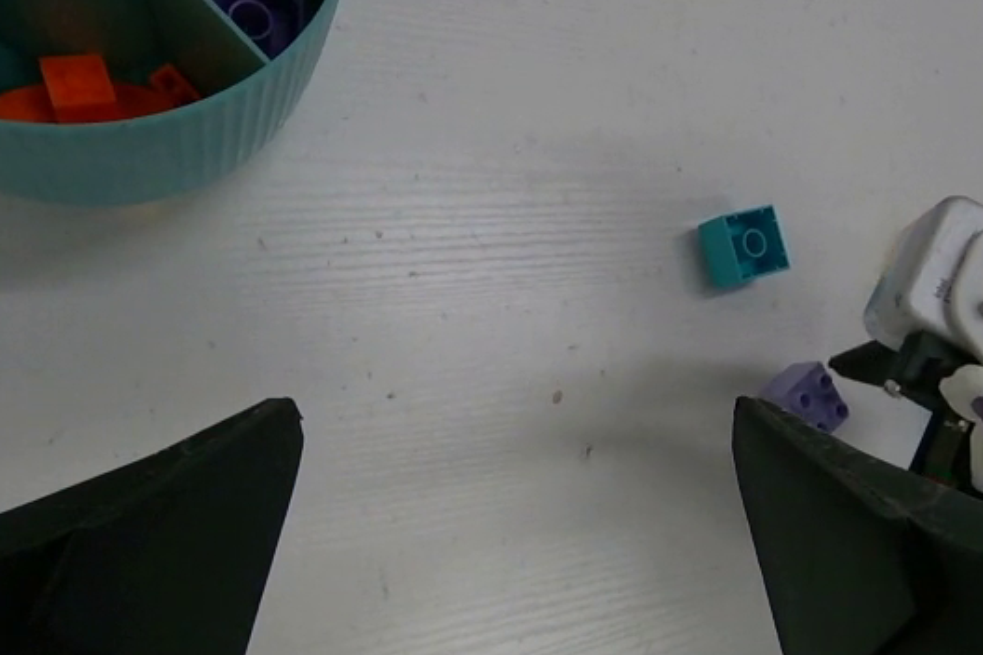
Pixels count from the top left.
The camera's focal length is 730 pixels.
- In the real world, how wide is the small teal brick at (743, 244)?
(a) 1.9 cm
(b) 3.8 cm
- b
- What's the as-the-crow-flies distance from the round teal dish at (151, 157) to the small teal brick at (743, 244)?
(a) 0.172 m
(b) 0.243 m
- b
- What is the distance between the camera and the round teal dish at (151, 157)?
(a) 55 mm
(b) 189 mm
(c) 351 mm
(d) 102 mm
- b
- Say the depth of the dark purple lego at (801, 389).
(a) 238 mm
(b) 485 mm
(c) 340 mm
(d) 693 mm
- c
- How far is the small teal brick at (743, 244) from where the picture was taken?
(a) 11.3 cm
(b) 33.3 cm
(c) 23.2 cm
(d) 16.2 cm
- b
